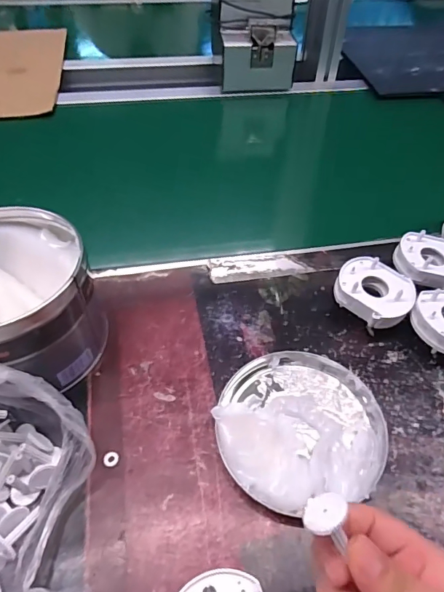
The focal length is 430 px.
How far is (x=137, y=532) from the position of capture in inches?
11.62

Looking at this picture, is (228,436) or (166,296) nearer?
(228,436)

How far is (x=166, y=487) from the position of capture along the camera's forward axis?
31.3 cm

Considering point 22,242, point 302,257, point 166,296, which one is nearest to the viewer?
point 22,242

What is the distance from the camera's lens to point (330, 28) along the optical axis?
729 millimetres

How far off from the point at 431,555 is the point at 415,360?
211mm

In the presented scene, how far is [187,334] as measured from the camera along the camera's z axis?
1.316 ft

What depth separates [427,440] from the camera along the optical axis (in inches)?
13.32

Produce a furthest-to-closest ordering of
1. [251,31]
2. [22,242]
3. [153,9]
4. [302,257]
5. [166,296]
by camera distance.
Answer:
1. [153,9]
2. [251,31]
3. [302,257]
4. [166,296]
5. [22,242]

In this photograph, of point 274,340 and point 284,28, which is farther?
point 284,28

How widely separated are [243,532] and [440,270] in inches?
11.68

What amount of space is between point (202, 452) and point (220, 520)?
0.160ft

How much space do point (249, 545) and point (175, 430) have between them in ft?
0.317

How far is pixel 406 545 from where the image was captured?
0.202 m

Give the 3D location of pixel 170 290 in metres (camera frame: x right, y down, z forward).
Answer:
(-0.052, -0.006, 0.435)

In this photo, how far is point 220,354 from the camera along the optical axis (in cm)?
38.7

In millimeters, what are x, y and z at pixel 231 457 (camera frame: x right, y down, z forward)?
(7, 117, 315)

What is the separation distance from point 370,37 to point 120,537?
107.1cm

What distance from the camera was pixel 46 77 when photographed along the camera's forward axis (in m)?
0.762

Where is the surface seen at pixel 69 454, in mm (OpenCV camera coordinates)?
(-107, 111, 308)

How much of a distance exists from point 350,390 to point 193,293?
0.573ft

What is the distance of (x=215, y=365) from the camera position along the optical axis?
0.380 meters

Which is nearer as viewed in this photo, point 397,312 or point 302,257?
point 397,312
